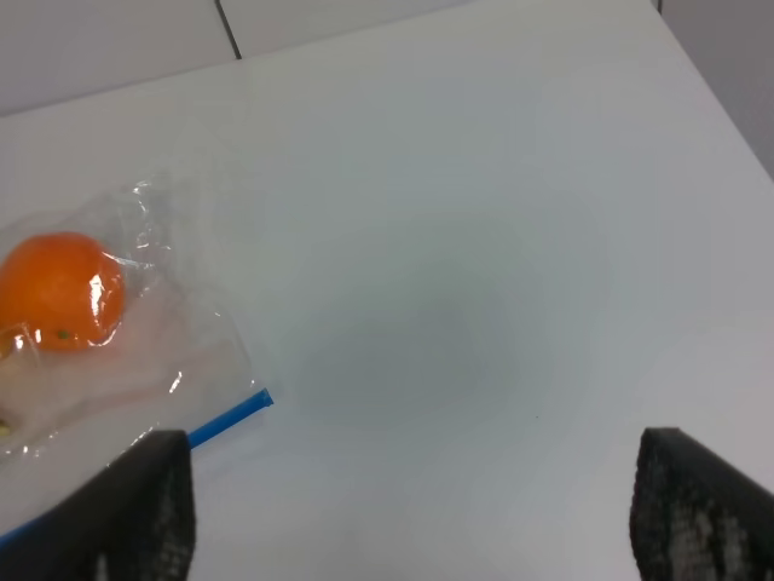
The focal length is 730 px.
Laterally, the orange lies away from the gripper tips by 208 mm left.
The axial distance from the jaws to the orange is 336 mm.
